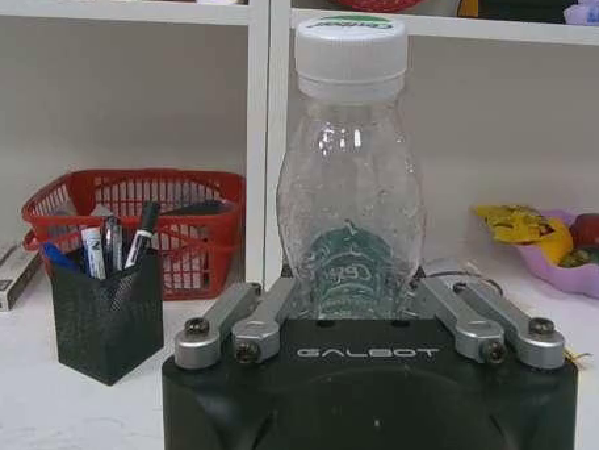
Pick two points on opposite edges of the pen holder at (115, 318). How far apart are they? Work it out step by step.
True span: about 9.9 cm
Edges: (55, 324), (162, 314)
Span in the image = sqrt((162 - 55)^2 + (324 - 314)^2) = 107 px
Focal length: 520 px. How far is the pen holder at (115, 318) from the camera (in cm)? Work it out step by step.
Depth = focal length * true span / span in the image = 520 * 9.9 / 107 = 48.1 cm
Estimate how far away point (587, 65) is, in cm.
76.3
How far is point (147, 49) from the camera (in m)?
0.69
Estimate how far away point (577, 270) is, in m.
0.64
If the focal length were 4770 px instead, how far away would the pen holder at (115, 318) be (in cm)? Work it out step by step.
Depth = focal length * true span / span in the image = 4770 * 9.9 / 107 = 441.3 cm
